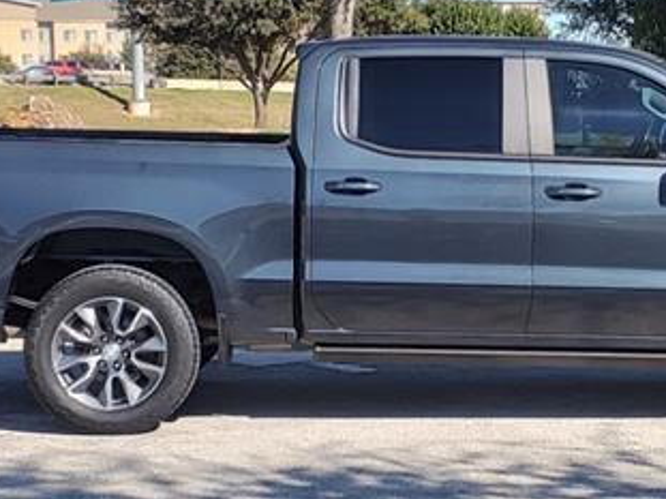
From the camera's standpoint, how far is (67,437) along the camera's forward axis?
7.25 meters

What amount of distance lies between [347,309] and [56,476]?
1609 millimetres

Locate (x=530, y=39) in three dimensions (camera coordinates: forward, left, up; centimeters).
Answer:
(723, -101, 108)

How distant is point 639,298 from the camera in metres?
6.87

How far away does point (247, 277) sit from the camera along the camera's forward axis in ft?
23.3

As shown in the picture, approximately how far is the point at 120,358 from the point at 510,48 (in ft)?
8.28

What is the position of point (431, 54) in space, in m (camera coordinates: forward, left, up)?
(7.24, -0.51, 1.00)

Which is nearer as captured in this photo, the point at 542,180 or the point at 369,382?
the point at 542,180

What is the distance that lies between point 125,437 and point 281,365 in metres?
2.18

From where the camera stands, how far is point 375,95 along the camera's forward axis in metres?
7.19

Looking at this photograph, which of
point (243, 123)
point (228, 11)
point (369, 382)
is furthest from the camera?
point (243, 123)

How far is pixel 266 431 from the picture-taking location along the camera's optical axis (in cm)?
727

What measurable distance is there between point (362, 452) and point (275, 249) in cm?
111

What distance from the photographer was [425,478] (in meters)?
6.18

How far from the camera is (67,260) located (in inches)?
293

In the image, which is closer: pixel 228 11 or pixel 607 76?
pixel 607 76

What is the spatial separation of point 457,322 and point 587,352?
2.22 ft

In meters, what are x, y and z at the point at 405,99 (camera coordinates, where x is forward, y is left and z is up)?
(7.19, -0.37, 0.76)

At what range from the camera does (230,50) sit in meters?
43.9

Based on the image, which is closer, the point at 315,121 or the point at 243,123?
the point at 315,121

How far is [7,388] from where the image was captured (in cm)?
867

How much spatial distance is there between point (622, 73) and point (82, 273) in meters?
2.90

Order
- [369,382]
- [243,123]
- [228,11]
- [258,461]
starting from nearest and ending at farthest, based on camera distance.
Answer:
[258,461] < [369,382] < [228,11] < [243,123]
